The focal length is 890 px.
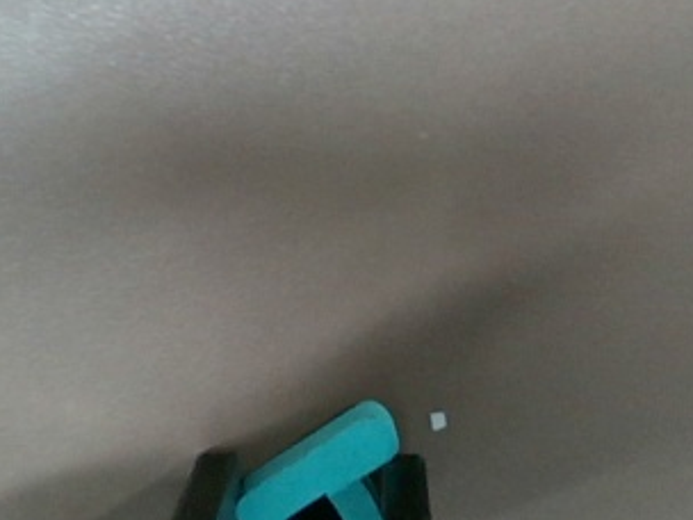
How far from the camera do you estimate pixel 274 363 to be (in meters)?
0.158

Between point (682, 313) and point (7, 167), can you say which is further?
point (682, 313)

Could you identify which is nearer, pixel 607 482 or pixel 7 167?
pixel 7 167

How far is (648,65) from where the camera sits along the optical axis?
0.507 ft

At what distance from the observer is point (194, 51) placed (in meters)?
0.144

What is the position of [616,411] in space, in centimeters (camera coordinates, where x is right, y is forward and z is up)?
(5.1, 16.8, -2.8)

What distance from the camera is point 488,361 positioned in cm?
16.3

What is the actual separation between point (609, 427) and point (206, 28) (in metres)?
0.104

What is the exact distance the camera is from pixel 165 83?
14.5 centimetres

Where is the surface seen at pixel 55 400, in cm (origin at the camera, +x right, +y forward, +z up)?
(-4.9, 15.4, -2.4)

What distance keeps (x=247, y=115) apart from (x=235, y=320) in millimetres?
36

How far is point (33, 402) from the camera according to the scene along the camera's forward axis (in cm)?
15.4

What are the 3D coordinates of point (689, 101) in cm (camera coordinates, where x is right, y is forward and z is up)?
(6.2, 15.7, 2.9)

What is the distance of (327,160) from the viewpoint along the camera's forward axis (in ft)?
0.495

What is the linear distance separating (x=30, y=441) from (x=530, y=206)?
0.314 ft

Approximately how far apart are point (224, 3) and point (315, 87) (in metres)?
0.021

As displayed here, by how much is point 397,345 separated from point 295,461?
0.027 metres

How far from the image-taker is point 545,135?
15.5cm

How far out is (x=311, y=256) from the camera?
0.154 metres

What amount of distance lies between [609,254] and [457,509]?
0.181ft

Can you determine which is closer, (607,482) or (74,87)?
(74,87)
